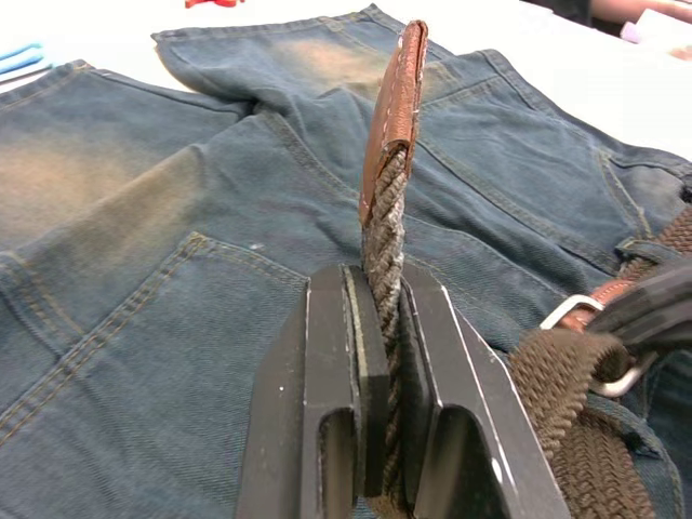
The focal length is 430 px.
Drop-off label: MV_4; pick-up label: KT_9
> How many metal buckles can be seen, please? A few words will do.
Just one buckle
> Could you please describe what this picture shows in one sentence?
A dark gripper is holding the leather-tipped end of a brown woven belt above a pair of faded blue jeans lying on a white surface.
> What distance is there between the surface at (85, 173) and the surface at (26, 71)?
Roughly 15.4 cm.
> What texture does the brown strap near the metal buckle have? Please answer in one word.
Braided
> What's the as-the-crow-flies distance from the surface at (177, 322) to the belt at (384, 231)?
The distance is about 17.1 cm.
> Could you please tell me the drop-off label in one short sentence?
The drop-off label is MV_4.
